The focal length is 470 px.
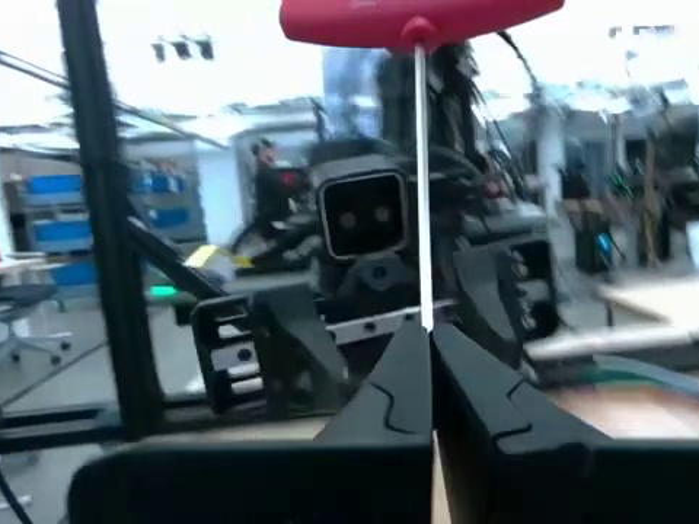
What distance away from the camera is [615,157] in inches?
161.72

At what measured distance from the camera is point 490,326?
6.74 inches

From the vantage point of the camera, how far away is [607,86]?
415.8 centimetres

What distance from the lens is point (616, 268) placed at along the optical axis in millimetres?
4095

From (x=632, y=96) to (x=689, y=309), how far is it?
4.11m

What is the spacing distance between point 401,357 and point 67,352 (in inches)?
172.03

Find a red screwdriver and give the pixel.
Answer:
(420, 19)

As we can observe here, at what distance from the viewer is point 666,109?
384.4 cm

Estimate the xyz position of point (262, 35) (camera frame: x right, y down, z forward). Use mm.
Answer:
(-812, -2149, 4530)

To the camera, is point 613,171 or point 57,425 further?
point 613,171

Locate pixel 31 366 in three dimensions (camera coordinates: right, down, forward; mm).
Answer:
(-2336, 769, 3637)

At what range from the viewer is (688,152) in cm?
355.8

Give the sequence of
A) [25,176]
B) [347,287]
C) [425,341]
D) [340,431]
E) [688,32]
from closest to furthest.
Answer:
[340,431]
[425,341]
[347,287]
[688,32]
[25,176]

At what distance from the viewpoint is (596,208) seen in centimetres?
425.9

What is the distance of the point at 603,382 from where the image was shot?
0.51m

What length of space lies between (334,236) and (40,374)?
3.93 metres

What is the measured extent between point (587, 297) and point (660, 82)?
208.8 centimetres

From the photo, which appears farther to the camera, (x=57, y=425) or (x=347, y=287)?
(x=57, y=425)
